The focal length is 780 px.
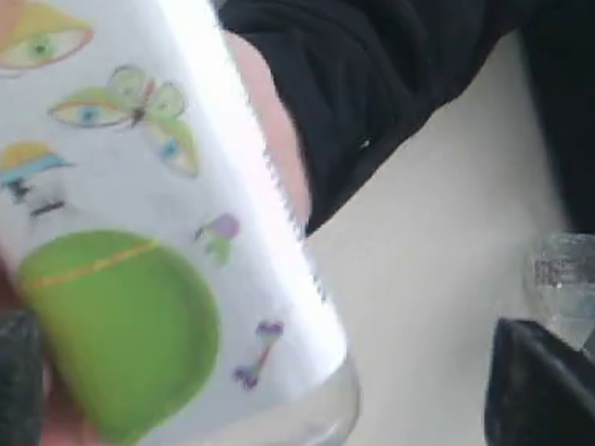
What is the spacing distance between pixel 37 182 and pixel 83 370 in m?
0.038

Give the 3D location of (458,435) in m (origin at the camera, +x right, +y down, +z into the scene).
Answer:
(0.099, 0.132, 0.503)

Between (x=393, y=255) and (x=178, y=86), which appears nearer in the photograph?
(x=178, y=86)

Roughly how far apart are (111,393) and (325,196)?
0.164 meters

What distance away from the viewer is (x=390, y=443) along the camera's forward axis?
1.487 ft

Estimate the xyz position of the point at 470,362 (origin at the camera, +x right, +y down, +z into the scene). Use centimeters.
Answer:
(11.2, 9.0, 52.0)

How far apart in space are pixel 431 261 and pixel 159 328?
365mm

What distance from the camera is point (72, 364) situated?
152 mm

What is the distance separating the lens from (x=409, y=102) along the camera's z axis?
35.0cm

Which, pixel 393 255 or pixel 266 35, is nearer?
pixel 266 35

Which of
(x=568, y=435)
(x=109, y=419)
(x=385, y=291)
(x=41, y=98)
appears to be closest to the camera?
(x=568, y=435)

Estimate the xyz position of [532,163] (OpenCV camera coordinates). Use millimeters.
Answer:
(180, -46, 604)

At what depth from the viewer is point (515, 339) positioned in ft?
0.364

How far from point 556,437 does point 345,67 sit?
0.744 ft

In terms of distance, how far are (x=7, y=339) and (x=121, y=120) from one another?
0.150 feet

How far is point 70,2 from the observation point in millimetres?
128

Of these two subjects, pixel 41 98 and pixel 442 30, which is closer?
pixel 41 98

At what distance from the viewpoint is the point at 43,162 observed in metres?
0.137

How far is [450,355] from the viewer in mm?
504

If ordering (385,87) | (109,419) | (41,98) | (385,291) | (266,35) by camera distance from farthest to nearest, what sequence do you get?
(385,291)
(385,87)
(266,35)
(109,419)
(41,98)

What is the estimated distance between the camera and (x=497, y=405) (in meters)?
0.118

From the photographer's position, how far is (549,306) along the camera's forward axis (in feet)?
1.928

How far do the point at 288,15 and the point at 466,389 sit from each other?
11.99 inches
